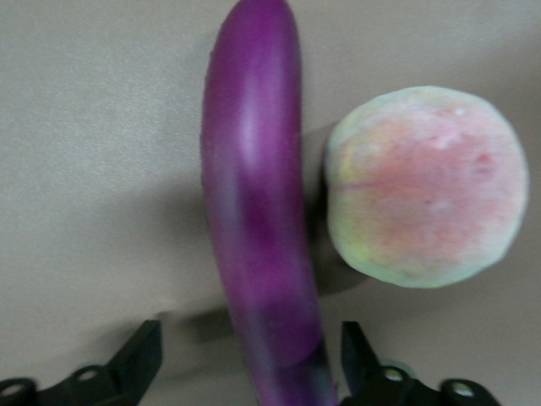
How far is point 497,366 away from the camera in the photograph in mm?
190

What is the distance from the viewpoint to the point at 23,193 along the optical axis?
0.444 feet

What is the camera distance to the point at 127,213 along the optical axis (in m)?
0.143

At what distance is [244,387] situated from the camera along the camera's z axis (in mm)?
163

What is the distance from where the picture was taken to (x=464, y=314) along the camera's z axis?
182mm

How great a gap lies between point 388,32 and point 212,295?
5.97 inches

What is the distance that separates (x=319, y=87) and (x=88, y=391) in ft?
0.483

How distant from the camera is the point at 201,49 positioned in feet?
0.468

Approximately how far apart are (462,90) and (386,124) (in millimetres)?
85

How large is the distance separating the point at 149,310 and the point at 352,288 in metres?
0.100

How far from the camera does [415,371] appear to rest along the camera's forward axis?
179 millimetres

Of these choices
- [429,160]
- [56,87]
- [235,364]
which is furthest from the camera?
[235,364]

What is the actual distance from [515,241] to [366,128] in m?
0.129

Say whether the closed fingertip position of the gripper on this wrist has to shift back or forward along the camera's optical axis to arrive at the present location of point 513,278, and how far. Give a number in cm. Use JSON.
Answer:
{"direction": "forward", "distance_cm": 2.0}

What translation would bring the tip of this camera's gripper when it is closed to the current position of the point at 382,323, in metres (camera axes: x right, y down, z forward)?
(0.069, 0.000, 0.009)

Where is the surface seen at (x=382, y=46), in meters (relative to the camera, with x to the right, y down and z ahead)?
(0.053, -0.077, 0.157)

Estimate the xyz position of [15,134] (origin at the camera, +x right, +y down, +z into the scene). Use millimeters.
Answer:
(-105, -29, 133)

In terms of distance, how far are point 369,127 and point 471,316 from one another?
135 mm

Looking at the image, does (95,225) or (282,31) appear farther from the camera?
(95,225)

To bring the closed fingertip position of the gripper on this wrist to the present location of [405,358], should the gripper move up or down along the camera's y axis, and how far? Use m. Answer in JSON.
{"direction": "down", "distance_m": 0.021}

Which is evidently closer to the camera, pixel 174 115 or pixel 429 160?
pixel 429 160

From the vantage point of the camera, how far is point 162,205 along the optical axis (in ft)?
0.478

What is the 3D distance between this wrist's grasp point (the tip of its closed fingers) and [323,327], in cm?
3.6

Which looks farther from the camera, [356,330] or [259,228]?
[356,330]

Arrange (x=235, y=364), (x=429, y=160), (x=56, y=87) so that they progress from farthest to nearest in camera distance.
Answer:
1. (x=235, y=364)
2. (x=56, y=87)
3. (x=429, y=160)

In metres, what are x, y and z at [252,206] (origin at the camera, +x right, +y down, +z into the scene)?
(-0.007, 0.000, 0.113)

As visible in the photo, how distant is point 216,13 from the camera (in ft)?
0.465
